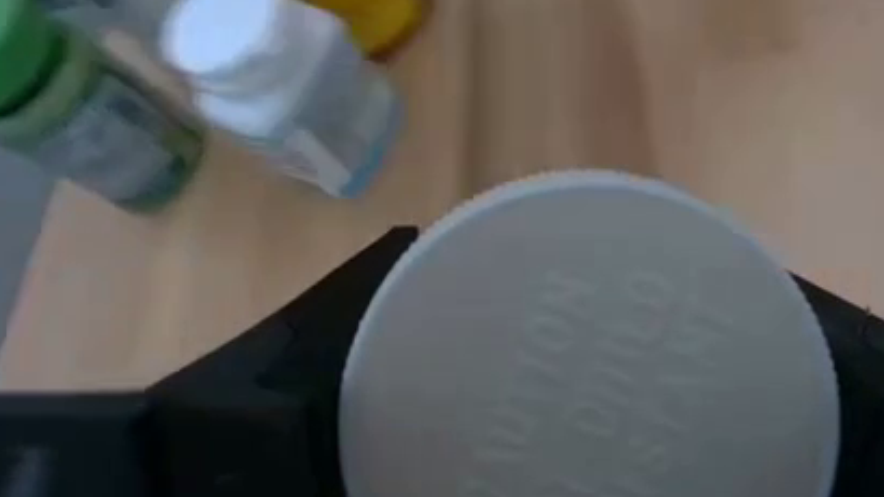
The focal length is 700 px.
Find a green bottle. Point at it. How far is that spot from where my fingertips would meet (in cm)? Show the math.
Where the fingertips would meet: pixel (560, 267), depth ≈ 11.0 cm
Green bottle: pixel (3, 63), depth ≈ 21.7 cm
Forward = object depth - fingertip depth = 21.7 - 11.0 = 10.7 cm
Right of the fingertips ≈ -16.4 cm
Down from the fingertips ≈ -4.5 cm
Total distance = sqrt(forward^2 + right^2 + down^2) = sqrt(10.7^2 + (-16.4)^2 + (-4.5)^2) = 20.1 cm
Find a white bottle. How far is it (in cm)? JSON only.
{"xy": [290, 91], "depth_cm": 21.5}
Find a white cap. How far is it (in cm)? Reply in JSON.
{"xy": [228, 42], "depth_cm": 20.2}
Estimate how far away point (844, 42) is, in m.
0.289
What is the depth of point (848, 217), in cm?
25.6
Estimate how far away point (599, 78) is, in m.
0.313
